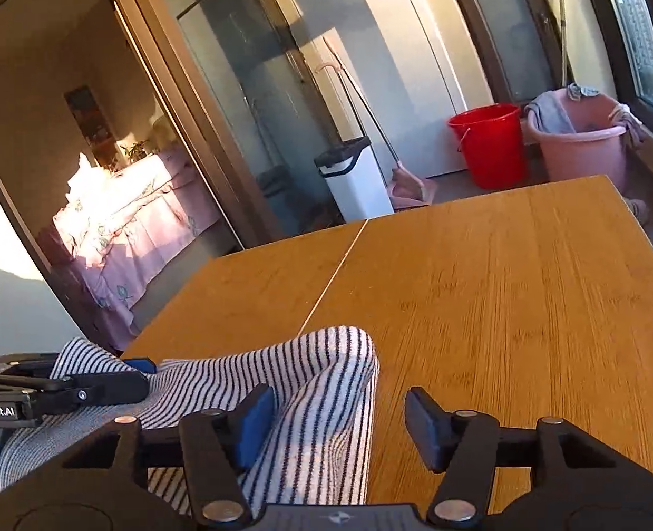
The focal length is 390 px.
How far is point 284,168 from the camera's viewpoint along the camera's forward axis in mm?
1986

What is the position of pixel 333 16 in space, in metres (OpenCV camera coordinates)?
(0.025, -1.254, 1.701)

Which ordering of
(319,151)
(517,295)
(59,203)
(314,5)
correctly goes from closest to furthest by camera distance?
(517,295) → (59,203) → (314,5) → (319,151)

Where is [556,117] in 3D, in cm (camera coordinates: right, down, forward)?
(94.0, -64.0, 136.3)

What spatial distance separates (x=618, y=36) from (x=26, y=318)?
2340mm

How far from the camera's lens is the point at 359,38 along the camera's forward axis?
1730mm

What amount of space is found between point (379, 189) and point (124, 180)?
1.110 metres

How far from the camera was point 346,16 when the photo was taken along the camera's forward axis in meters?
1.683

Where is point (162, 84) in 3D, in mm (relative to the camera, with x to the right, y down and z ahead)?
(-567, -636, 1188)

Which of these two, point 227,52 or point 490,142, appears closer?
point 490,142

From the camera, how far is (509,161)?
4.938 ft

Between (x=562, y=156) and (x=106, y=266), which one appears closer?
(x=562, y=156)

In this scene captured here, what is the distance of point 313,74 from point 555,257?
6.394 ft

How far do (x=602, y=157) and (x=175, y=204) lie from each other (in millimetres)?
1800

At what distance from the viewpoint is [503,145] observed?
1.471m

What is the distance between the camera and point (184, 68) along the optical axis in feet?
3.910

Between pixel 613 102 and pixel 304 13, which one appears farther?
pixel 304 13

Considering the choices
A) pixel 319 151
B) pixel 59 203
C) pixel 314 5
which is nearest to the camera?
pixel 59 203

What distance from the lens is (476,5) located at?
1.472m

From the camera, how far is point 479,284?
0.870 ft

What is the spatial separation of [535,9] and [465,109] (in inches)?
25.81

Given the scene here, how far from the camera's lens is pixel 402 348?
0.244m

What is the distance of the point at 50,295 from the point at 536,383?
2.889ft
